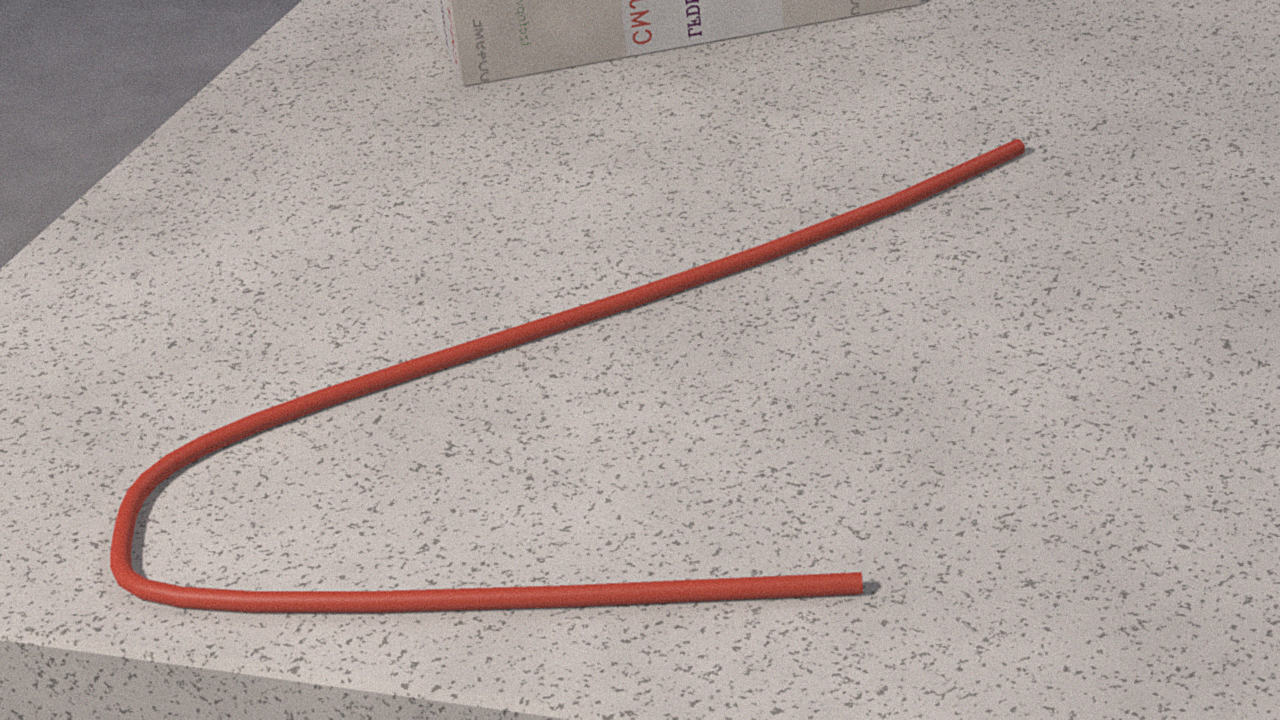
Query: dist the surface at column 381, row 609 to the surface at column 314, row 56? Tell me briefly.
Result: That's roughly 338 millimetres.
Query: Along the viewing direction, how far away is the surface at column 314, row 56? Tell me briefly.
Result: 879 millimetres, roughly.
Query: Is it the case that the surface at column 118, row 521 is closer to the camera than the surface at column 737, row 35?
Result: Yes
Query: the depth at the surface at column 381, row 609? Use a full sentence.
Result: The camera is 586 millimetres from the surface at column 381, row 609.
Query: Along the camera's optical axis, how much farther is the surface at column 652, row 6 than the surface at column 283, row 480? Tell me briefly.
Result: 204 millimetres behind.
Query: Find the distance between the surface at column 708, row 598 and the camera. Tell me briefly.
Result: 578 millimetres or so.
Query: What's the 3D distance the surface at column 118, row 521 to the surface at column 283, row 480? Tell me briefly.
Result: Straight line: 42 millimetres.
